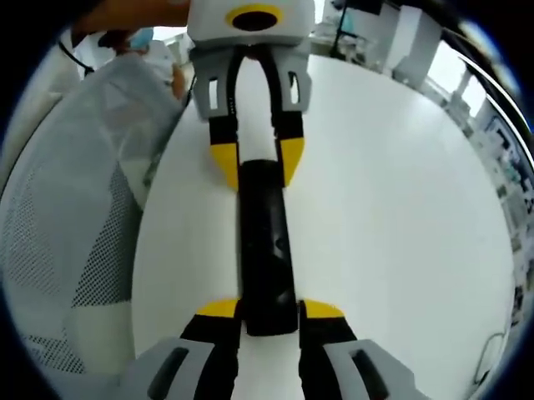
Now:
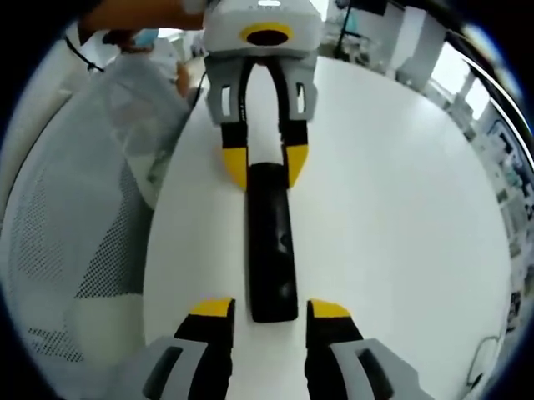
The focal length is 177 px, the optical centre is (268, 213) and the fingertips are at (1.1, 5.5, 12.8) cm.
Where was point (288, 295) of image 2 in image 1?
[286, 301]
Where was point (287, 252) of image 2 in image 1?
[283, 257]
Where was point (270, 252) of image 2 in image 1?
[265, 256]
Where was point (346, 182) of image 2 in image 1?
[344, 181]
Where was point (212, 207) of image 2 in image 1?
[203, 208]
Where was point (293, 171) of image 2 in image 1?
[288, 167]
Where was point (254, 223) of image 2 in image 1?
[246, 225]
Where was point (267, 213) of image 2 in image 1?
[261, 214]
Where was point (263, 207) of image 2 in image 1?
[256, 207]
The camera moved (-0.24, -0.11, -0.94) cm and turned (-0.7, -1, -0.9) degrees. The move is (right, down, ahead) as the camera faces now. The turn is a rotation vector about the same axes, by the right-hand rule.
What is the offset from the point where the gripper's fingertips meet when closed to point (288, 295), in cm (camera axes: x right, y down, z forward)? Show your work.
Same point in image 1: (286, 301)
Lens distortion: small
Without the rotation = (286, 301) rotated by (0.7, 1, 0.9) degrees = (288, 299)
Parallax in y = 299 - 295 = 4 px, too small to triangulate
Depth by eye ≈ 12.3 cm
Right of the camera ≈ 1.5 cm
Down from the camera ≈ 6.2 cm
Offset = (right, down, depth) - fingertips = (1.5, 6.2, 12.3) - (1.1, 5.5, 12.8) = (0.4, 0.7, -0.5) cm
Between the fingers? yes
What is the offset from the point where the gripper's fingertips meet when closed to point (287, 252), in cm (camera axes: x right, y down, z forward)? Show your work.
Same point in image 1: (283, 257)
Lens distortion: small
Without the rotation = (283, 257) rotated by (0.7, 1, 0.9) degrees = (285, 255)
Parallax in y = 255 - 252 = 3 px, too small to triangulate
Depth by eye ≈ 13.8 cm
Right of the camera = (x - centre x) · depth / focal length = (287 - 268) · 13.8 / 177 = 1.5 cm
Down from the camera = (y - centre y) · depth / focal length = (252 - 213) · 13.8 / 177 = 3.0 cm
Offset = (right, down, depth) - fingertips = (1.5, 3.0, 13.8) - (1.1, 5.5, 12.8) = (0.4, -2.5, 1.0) cm
Between the fingers? no
